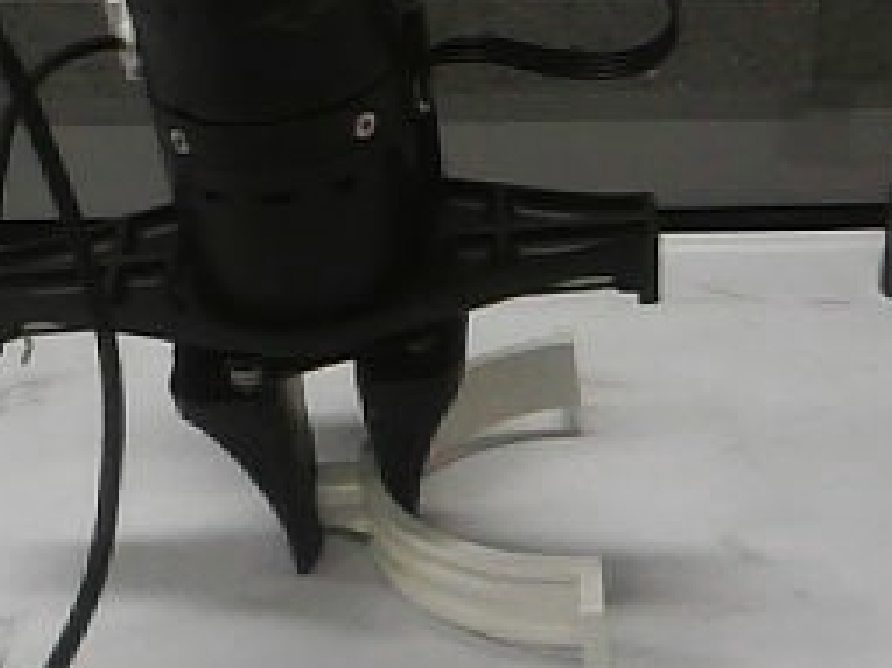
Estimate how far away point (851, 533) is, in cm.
45.9
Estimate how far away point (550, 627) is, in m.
0.400
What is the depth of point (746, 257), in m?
0.639
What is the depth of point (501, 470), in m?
0.496
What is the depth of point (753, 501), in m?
0.475
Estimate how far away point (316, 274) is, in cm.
37.3
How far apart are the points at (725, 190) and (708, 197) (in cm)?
0.7
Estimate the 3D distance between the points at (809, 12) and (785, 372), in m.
0.148
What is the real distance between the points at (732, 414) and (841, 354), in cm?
6.1
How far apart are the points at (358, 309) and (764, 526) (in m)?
0.146
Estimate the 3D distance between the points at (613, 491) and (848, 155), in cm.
23.8
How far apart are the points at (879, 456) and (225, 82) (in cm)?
24.9
